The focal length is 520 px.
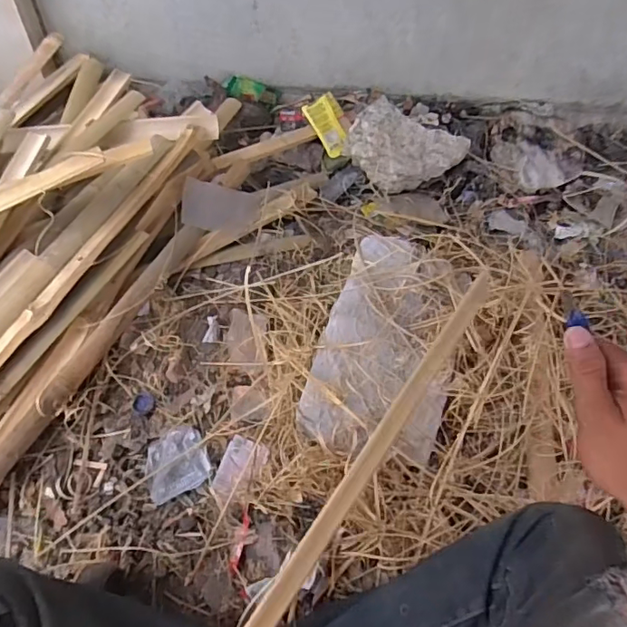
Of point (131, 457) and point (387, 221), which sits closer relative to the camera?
point (131, 457)

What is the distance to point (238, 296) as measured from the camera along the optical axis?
907 mm

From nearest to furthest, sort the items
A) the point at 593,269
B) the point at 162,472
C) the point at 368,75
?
the point at 162,472 < the point at 593,269 < the point at 368,75

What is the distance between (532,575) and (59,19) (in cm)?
119.0

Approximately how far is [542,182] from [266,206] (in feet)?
1.862

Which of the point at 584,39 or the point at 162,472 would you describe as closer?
the point at 162,472

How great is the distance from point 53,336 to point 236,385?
272 mm

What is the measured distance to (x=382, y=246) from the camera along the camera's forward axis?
0.860 meters

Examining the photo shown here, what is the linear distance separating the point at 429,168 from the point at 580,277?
342mm

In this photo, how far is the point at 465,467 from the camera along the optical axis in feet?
2.341

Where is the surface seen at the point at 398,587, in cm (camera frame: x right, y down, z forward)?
(9.3, 30.2, 57.2)

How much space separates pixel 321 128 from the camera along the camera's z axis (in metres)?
1.047

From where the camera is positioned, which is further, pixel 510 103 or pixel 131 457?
pixel 510 103

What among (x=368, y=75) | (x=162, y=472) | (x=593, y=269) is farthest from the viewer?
(x=368, y=75)

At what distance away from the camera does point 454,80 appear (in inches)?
44.12

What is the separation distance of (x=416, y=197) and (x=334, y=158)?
0.184m

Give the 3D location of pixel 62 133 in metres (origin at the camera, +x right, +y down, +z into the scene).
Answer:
(-0.410, -0.295, 0.852)

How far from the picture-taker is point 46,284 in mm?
740

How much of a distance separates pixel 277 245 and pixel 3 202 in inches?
16.98

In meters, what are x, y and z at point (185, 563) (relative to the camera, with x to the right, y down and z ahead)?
(-0.168, 0.327, 0.682)

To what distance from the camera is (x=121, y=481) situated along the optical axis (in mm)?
724

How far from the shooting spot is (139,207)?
32.16 inches

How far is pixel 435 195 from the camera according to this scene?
106.6 centimetres
